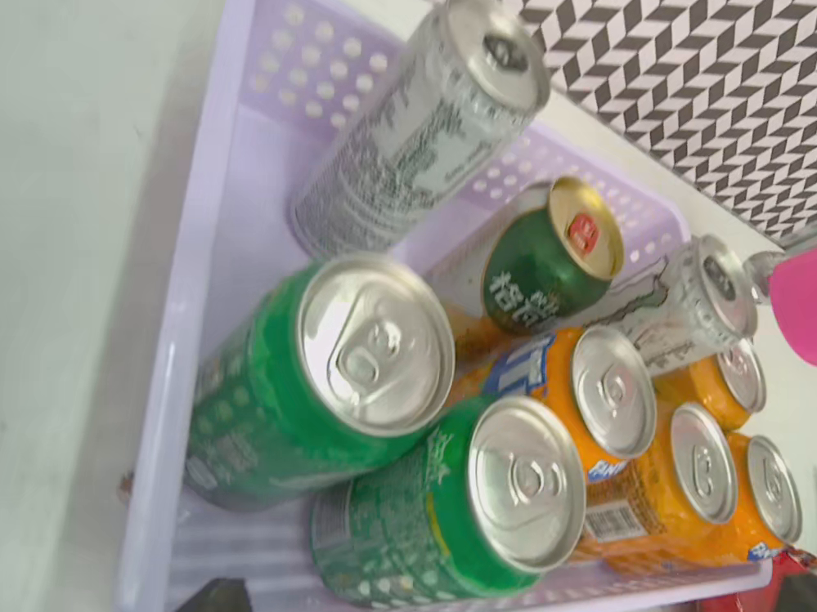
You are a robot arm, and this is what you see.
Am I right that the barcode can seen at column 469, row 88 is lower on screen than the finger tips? No.
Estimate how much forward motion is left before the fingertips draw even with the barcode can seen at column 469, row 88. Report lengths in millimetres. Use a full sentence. The approach depth from the fingertips to the barcode can seen at column 469, row 88 is about 148 mm.
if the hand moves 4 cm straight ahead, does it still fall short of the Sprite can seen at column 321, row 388 Yes.
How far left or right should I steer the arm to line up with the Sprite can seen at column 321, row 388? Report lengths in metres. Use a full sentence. Laterally, the Sprite can seen at column 321, row 388 lies away from the gripper tips by 0.043 m left.
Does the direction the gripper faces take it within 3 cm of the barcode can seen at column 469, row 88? No.
